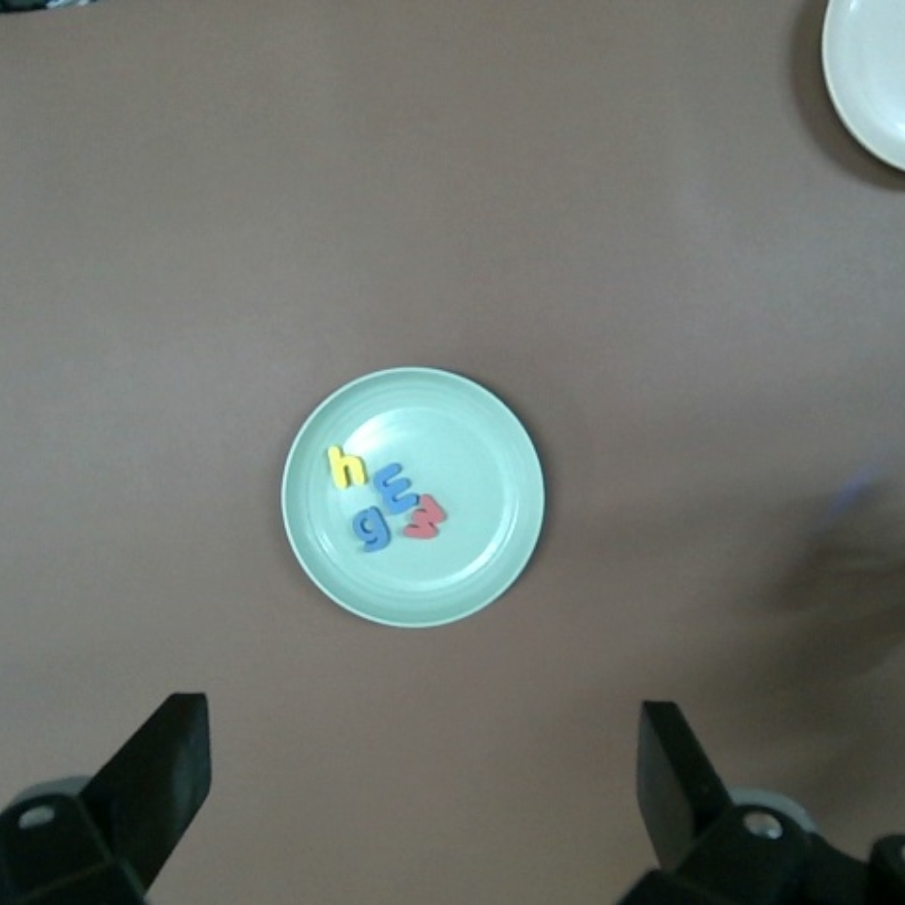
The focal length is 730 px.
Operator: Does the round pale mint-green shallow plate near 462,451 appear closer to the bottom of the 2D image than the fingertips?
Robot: no
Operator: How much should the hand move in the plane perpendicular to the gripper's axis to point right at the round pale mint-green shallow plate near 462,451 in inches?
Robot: 0.1 in to the right, 1.3 in up
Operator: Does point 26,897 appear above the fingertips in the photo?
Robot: no
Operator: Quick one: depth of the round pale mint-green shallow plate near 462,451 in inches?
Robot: 22.6 in
